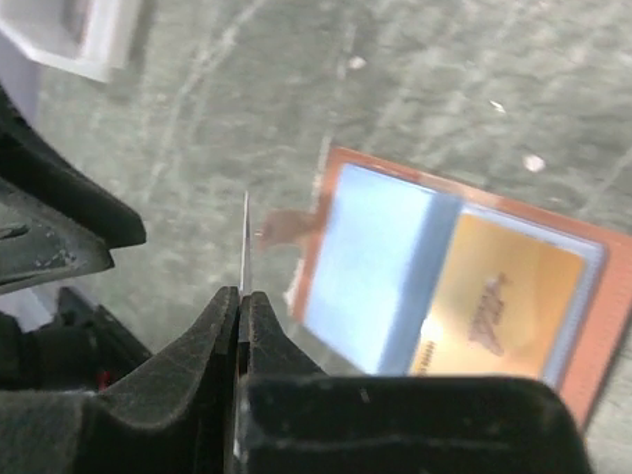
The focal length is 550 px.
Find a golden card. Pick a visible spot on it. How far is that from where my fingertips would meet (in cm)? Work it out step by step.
Where the fingertips would meet: pixel (253, 295), depth ≈ 14.9 cm
Golden card: pixel (506, 289), depth ≈ 22.2 cm
Ahead = object depth - fingertip depth = 22.2 - 14.9 = 7.3 cm
Right of the fingertips ≈ 10.2 cm
Down from the fingertips ≈ 0.6 cm
Distance = √(ahead² + right² + down²) = √(7.3² + 10.2² + 0.6²) = 12.6 cm
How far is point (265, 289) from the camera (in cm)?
35.3
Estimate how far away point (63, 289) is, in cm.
59.5
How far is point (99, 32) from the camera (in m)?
0.448
